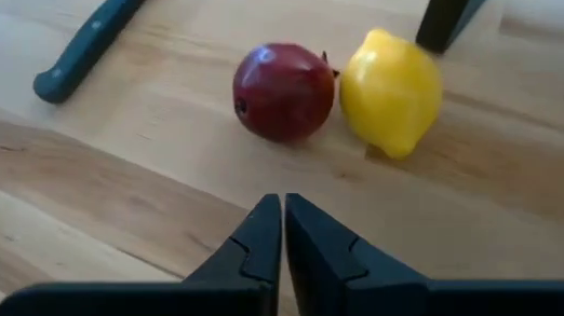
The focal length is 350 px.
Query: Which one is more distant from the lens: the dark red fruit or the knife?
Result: the knife
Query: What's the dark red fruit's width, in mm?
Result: about 47 mm
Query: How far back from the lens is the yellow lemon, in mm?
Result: about 147 mm
